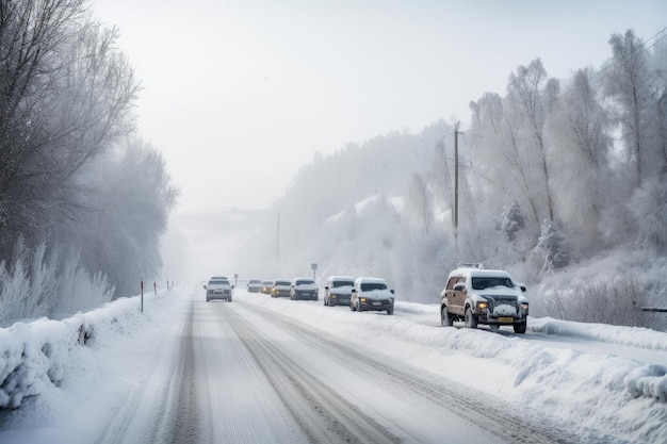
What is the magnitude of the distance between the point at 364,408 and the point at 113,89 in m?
21.4

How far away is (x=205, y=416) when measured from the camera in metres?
7.77

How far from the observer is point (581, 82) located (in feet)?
168

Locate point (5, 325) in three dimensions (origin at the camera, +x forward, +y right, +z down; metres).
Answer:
(16.39, -9.20, 2.90)

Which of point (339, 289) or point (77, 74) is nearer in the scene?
point (77, 74)

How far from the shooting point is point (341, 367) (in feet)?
40.4

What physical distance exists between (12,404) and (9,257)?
16201 millimetres

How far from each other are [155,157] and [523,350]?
37659mm

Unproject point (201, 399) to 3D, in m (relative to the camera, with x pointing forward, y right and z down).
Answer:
(8.92, -2.01, 2.72)

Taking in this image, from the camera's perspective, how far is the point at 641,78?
48.0 metres

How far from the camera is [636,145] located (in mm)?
48406

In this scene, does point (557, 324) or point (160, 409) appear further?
point (557, 324)

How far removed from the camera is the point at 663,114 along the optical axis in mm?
47031

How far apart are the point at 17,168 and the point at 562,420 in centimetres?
1459

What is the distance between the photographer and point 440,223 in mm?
63812

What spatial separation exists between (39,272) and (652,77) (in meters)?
48.5

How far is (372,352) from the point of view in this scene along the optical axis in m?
15.4

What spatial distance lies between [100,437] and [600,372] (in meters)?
6.86

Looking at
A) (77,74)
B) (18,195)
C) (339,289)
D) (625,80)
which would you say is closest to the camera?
(18,195)

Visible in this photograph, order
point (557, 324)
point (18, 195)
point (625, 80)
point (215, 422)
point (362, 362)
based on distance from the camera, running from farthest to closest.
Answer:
point (625, 80), point (557, 324), point (18, 195), point (362, 362), point (215, 422)

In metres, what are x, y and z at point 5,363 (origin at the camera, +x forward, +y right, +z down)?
(6.56, -3.68, 1.59)

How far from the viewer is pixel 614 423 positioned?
23.7ft
